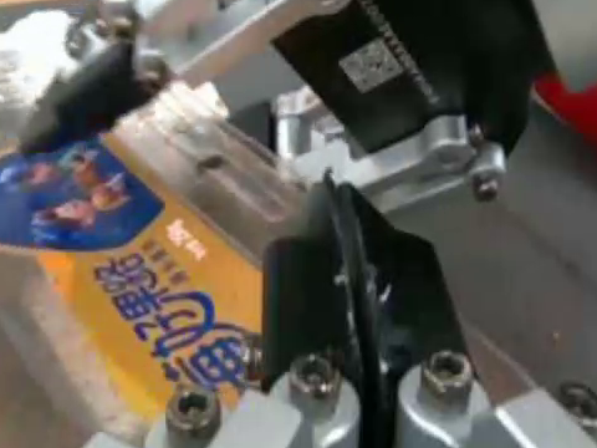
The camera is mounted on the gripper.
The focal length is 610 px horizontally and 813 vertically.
Given the point at x=551, y=428 and the point at x=467, y=214, the farther one from the lens is the point at x=467, y=214.
The point at x=352, y=105 lies at roughly 14.0 cm from the camera.
Going straight from the point at x=467, y=214 to the point at x=551, y=428 covers 16.0 cm.
The point at x=413, y=10 sits 11.9 cm from the camera.
From where the picture was taken, the point at x=378, y=189 is about 15.3 cm away.
In the real scene, the point at x=352, y=105 and the point at x=413, y=10 are separated by 2.6 cm, point to point.
The distance from the camera to the point at x=591, y=167 is 26.6 cm.
The camera sees the point at x=457, y=39 at a depth of 12.4 cm.
